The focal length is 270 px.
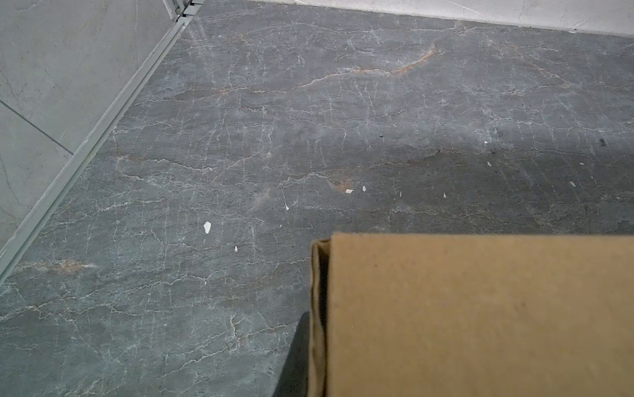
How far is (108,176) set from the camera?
0.27 metres

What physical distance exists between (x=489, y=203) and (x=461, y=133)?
7.5 cm

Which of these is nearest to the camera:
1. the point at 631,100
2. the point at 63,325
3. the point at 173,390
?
the point at 173,390

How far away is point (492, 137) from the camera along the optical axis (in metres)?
0.26

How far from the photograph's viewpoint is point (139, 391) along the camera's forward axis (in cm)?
19.8

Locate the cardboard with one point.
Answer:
[525,331]

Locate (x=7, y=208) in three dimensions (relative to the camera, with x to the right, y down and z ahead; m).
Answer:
(-0.325, 0.009, 0.297)

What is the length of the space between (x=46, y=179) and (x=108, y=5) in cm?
22.1

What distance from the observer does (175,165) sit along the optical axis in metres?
0.27

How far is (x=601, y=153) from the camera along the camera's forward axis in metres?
0.25

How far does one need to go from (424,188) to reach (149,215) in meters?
0.25

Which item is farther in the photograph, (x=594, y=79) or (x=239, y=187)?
(x=594, y=79)

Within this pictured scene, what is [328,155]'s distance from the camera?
0.27 meters

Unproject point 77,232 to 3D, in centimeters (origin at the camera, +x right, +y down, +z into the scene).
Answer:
(-21.3, 2.7, 25.0)

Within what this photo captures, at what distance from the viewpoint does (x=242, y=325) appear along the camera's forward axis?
0.21 meters

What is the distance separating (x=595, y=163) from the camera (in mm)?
244

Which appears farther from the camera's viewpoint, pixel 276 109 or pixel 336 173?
pixel 276 109
